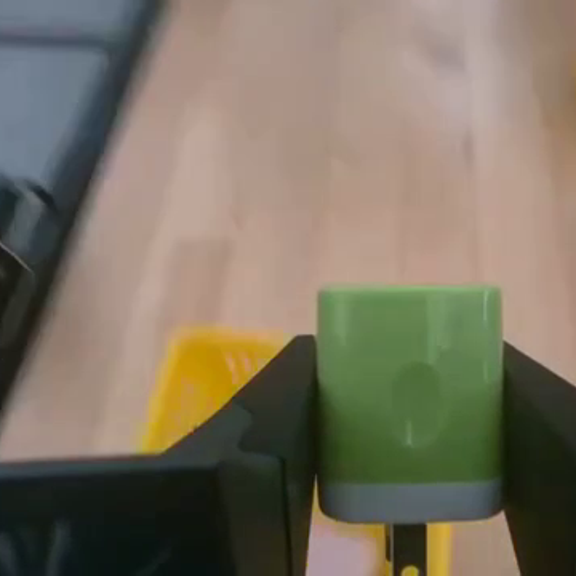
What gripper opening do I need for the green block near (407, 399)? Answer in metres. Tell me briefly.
Just about 0.028 m.

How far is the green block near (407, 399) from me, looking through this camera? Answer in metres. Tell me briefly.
Estimated at 0.077 m.

